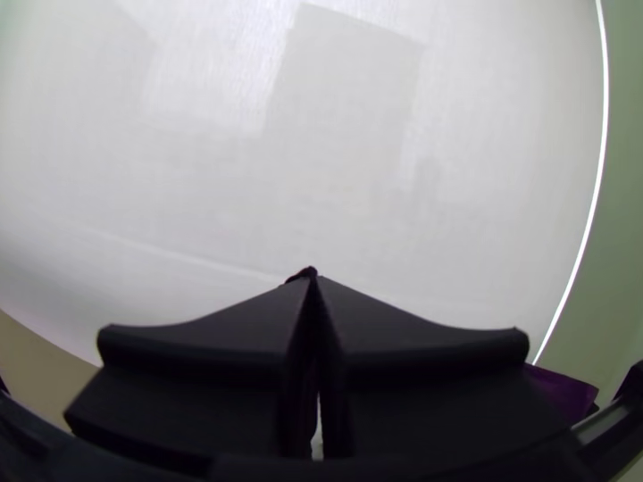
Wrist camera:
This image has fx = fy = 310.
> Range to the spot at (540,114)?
432 mm
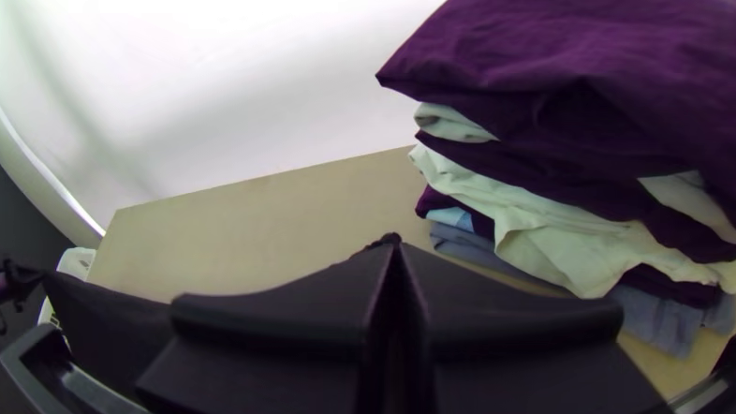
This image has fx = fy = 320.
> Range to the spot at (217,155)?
563 mm
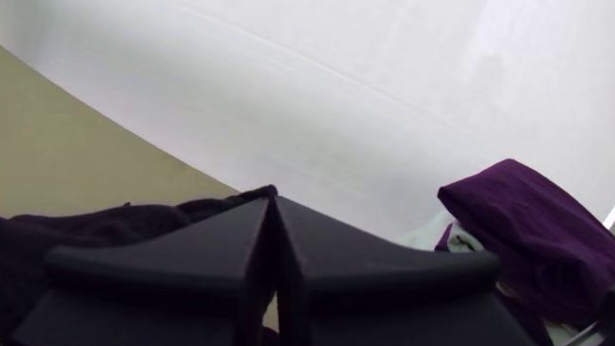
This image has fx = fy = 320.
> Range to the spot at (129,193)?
342 mm
